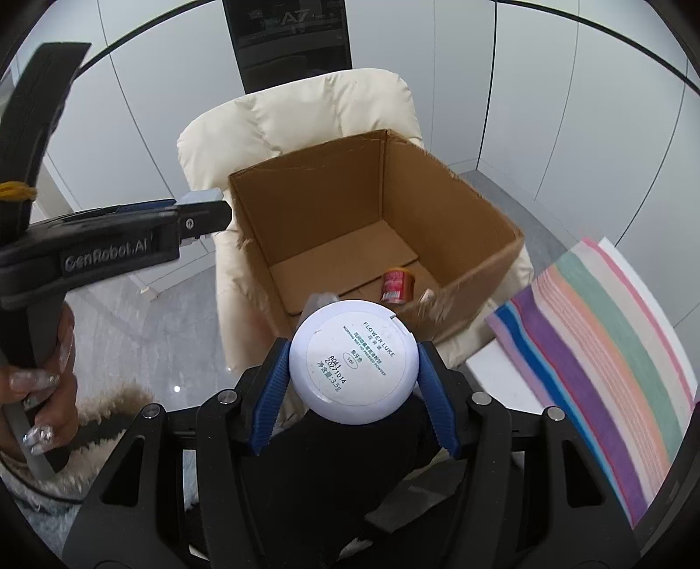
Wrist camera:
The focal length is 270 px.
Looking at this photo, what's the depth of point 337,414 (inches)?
Depth: 3.9 inches.
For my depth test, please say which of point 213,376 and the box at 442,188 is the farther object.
The more distant is point 213,376.
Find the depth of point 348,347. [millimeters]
Maybe 110 millimeters.
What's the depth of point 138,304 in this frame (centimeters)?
I'd estimate 102.1 centimeters.
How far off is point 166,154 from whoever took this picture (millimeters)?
Estimated at 677 millimeters.
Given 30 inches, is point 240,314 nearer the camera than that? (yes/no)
Yes.
